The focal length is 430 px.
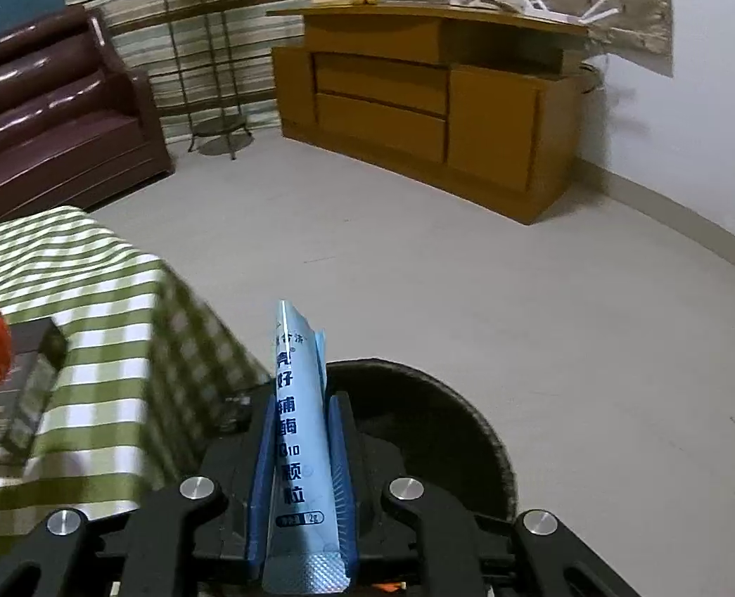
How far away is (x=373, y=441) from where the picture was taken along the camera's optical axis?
0.304ft

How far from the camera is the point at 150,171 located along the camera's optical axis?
5.587 feet

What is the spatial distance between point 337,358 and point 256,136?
1568 mm

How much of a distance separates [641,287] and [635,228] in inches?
14.28

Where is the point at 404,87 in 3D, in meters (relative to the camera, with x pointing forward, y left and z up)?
(1.380, -0.148, 0.729)

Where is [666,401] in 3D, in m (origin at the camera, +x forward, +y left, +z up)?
(0.807, -0.703, -0.232)

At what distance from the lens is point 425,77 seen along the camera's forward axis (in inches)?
51.15

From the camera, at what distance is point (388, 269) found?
1189 millimetres

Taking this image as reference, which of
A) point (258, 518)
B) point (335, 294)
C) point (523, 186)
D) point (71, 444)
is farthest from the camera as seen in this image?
point (523, 186)

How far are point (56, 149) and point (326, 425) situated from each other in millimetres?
1892

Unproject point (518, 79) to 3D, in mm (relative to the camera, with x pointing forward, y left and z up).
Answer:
(1077, -451, 619)

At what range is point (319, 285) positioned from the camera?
1.143 m

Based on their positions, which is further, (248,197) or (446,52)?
(248,197)

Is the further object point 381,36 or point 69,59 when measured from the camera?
point 69,59

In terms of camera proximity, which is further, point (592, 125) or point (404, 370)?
point (592, 125)

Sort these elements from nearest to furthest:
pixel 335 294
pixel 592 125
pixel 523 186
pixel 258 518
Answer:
1. pixel 258 518
2. pixel 335 294
3. pixel 523 186
4. pixel 592 125

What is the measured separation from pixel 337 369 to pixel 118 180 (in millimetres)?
1729

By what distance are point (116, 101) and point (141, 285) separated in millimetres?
1923

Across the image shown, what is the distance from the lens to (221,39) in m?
1.754

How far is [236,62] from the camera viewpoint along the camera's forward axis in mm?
1867

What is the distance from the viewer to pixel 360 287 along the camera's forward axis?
1139 millimetres

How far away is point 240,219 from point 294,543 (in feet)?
4.738

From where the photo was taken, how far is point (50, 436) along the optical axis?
15.8cm
